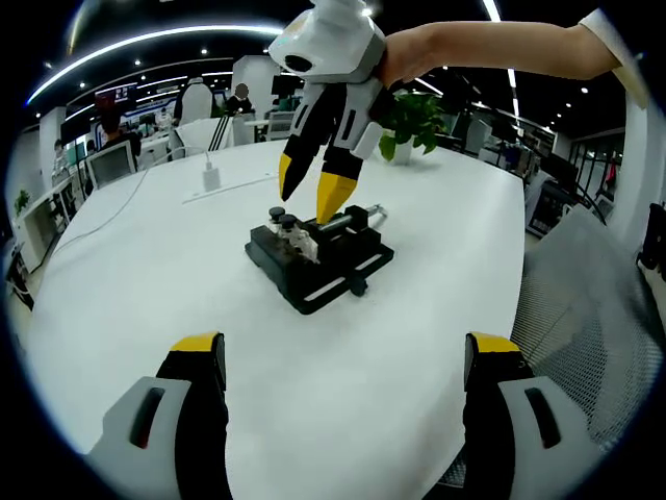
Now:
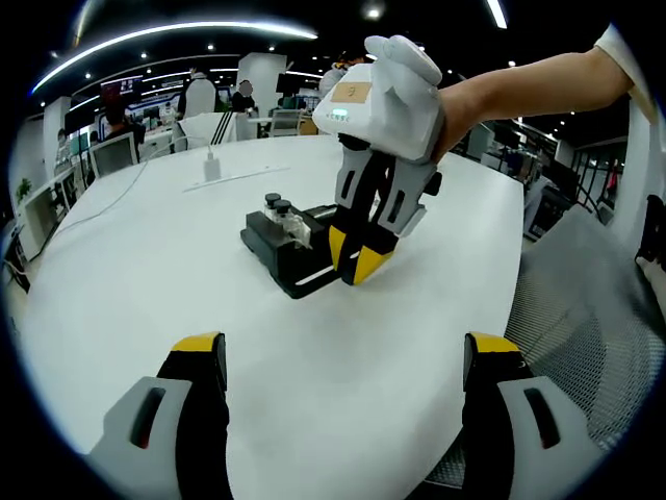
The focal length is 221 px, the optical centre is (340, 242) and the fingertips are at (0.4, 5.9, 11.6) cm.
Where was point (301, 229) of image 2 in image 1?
[308, 244]
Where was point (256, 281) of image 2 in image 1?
[263, 297]
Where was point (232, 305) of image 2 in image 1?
[237, 319]
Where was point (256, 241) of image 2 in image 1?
[262, 256]
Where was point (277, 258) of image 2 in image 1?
[285, 275]
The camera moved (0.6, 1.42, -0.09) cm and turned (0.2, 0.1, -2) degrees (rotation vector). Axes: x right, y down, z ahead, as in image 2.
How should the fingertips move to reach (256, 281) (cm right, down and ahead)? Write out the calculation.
Same point in image 1: (263, 297)
Lens distortion: too large to triangulate
Depth by eye ~ 21.1 cm
Right of the camera ~ -8.6 cm
Down from the camera ~ 4.0 cm
Offset = (right, down, depth) - fingertips = (-8.6, 4.0, 21.1) - (0.4, 5.9, 11.6) = (-9.0, -1.9, 9.5) cm
Between the fingers? no
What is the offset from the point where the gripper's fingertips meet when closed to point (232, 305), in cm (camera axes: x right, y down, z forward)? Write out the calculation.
Same point in image 1: (237, 319)
Lens distortion: too large to triangulate
Depth by eye ~ 18.1 cm
Right of the camera ~ -10.0 cm
Down from the camera ~ 5.8 cm
Offset = (right, down, depth) - fingertips = (-10.0, 5.8, 18.1) - (0.4, 5.9, 11.6) = (-10.4, -0.1, 6.5) cm
Between the fingers? no
